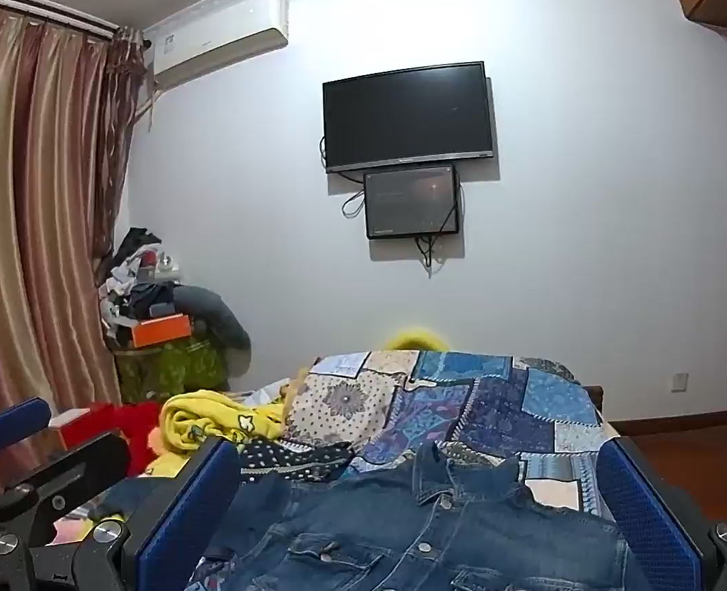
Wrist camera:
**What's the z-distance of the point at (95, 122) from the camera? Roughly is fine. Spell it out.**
one hundred eighty-seven centimetres

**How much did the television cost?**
The photo can't show what the television cost, so I can't tell.

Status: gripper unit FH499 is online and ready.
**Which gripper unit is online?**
Unit FH499

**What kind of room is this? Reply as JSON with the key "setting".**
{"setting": "bedroom"}

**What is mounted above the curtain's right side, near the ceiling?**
A white air conditioner is mounted on the wall next to the top of the curtain.

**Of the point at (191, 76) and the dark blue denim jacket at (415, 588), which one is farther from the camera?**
the point at (191, 76)

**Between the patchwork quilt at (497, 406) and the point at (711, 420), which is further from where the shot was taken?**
the point at (711, 420)

